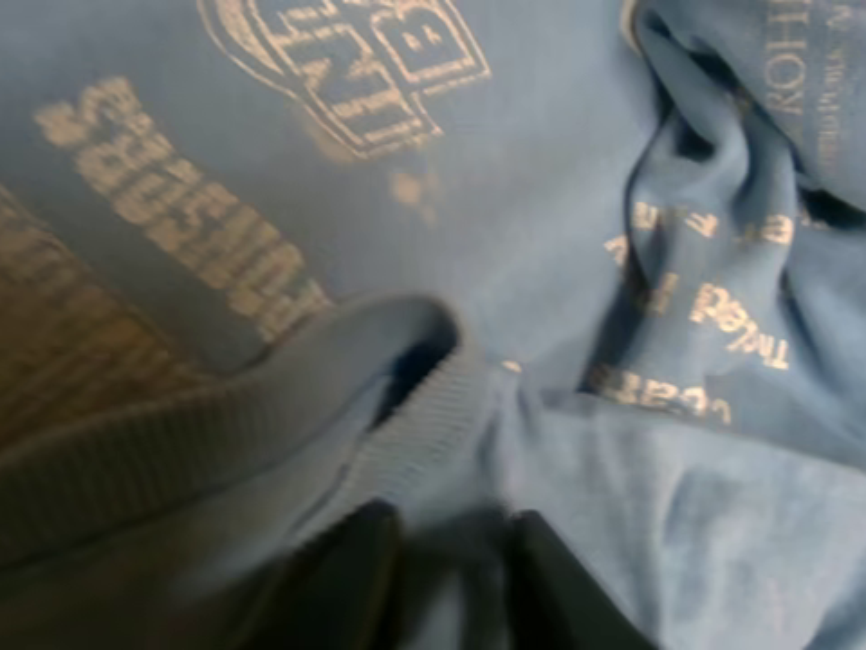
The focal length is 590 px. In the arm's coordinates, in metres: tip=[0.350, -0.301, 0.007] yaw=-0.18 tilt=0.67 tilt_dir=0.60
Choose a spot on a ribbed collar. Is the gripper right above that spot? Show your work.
Ribbed collar: at (403, 390)
Going straight down, the gripper lands at: (423, 515)
Gap right in the image ≈ -0.003 m
Gap up in the image ≈ 0.022 m
Image right, in the arm's axes = (cos(yaw), sin(yaw)) = (cos(-0.18), sin(-0.18)) = (0.984, -0.179)
Image up, in the arm's axes = (-sin(yaw), cos(yaw)) = (0.179, 0.984)
Move = gap right × image right + gap up × image up = -0.003 × (0.984, -0.179) + 0.022 × (0.179, 0.984) = (0.001, 0.022) m
New position = tip + move = (0.350, -0.301) + (0.001, 0.022) = (0.351, -0.279) m
Distance to move = √(0.001² + 0.022²) = 0.022 m
Lined up (within 0.02 m)? 0.022 ≥ 0.02, so no
